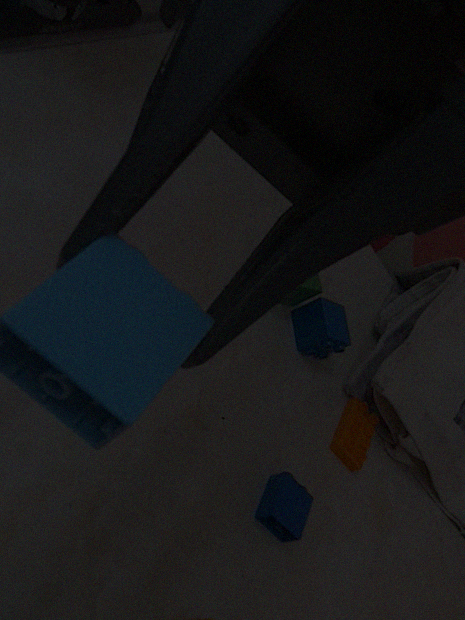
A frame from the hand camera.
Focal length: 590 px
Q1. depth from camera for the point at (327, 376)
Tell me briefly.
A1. It's 537 millimeters away.

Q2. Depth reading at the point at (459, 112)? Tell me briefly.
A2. Close to 132 millimeters.

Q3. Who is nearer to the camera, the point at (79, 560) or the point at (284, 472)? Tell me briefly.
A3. The point at (79, 560) is closer to the camera.

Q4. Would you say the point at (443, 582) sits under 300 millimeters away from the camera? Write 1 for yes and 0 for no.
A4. 0

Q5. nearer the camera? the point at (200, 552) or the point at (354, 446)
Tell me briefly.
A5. Closer: the point at (200, 552)

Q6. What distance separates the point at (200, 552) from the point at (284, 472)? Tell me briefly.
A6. 94 millimeters or so.

